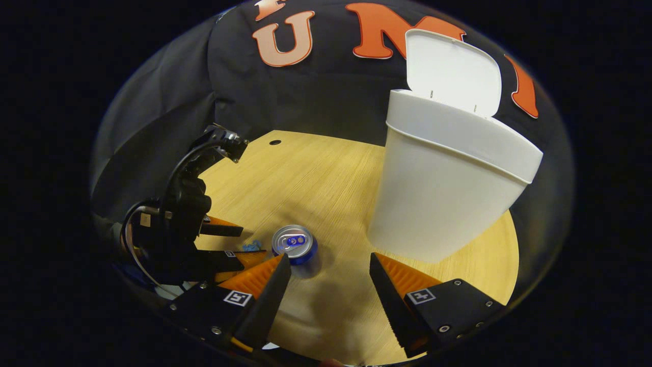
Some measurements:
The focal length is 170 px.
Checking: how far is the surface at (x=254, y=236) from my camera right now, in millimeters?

321 millimeters

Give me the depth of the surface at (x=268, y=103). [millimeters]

696 millimeters

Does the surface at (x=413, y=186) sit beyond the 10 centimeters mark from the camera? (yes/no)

Yes

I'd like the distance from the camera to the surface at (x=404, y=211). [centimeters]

20.1 centimeters

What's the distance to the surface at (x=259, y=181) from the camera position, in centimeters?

47.9 centimeters

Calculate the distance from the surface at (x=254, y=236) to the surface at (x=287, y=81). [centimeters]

68.2 centimeters

